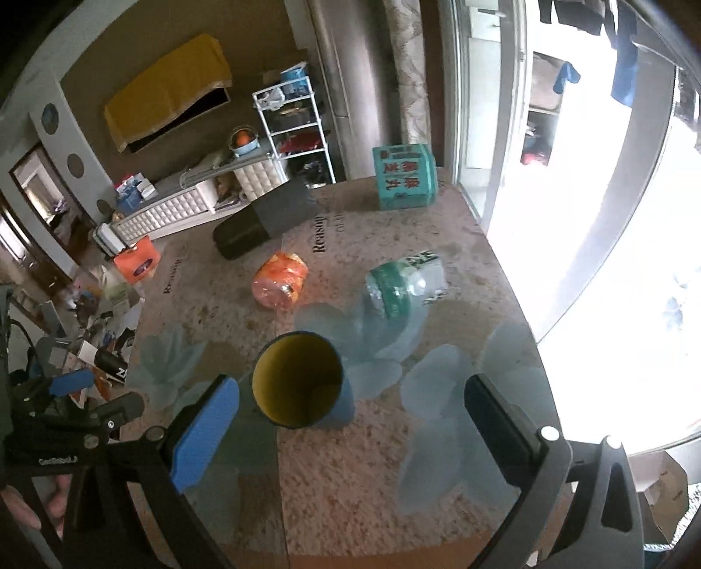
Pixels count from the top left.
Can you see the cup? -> yes
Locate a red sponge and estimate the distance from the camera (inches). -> I can't see the red sponge here.
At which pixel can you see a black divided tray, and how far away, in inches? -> This image doesn't seem to have a black divided tray in it.
